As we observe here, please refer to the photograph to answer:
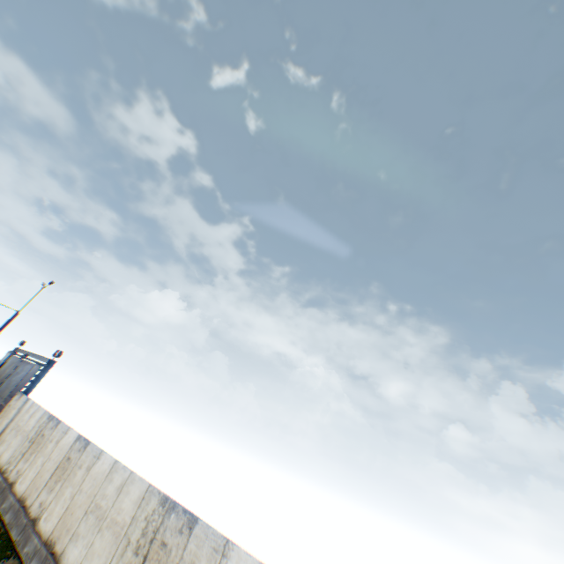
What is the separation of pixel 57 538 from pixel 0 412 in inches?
572

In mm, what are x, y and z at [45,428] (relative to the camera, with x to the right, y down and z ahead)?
(-12239, 7589, 14586)

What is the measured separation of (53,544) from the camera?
31.4ft

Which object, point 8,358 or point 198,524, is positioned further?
point 8,358

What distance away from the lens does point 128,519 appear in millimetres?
8734

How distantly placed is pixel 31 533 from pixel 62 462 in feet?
7.68

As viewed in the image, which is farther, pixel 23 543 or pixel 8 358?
pixel 8 358

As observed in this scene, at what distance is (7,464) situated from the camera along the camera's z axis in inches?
559

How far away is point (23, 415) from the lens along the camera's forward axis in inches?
661

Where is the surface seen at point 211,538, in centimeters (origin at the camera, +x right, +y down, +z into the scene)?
(-181, 653, 720)

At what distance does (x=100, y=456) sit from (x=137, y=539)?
4.30 meters

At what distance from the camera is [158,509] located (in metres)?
8.44

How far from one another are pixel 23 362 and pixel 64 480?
17509 mm

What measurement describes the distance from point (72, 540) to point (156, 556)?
405 cm

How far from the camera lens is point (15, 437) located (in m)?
15.6

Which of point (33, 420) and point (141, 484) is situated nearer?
point (141, 484)

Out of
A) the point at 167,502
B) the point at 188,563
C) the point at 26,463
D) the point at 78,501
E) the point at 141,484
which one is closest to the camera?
the point at 188,563

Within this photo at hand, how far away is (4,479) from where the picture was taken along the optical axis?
13406mm

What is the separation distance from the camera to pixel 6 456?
14727 millimetres

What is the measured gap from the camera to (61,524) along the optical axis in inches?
392

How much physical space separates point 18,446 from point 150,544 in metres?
12.3

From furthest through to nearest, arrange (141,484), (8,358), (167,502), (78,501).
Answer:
(8,358), (78,501), (141,484), (167,502)

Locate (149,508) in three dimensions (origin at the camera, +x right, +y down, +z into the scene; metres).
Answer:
(-4.06, 6.91, 8.62)
